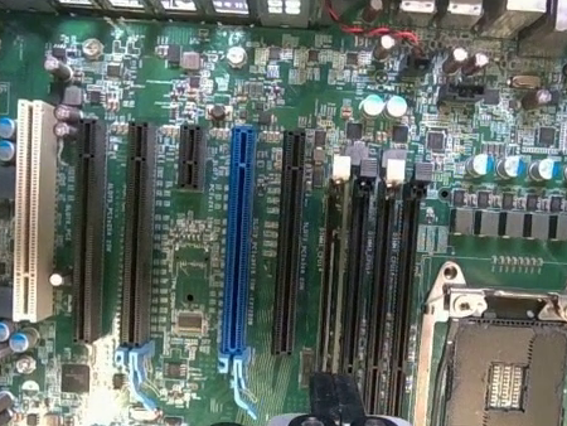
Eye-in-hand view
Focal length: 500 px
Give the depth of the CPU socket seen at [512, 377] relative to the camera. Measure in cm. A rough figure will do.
The CPU socket seen at [512, 377] sits about 20 cm away.

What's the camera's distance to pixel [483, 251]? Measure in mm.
Somewhere near 203 mm.

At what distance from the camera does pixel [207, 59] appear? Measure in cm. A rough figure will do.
Approximately 20 cm.

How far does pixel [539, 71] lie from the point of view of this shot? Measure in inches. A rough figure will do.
Approximately 8 in.

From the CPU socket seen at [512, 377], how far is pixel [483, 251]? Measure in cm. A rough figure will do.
Approximately 5 cm.

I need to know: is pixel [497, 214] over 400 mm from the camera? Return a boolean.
False

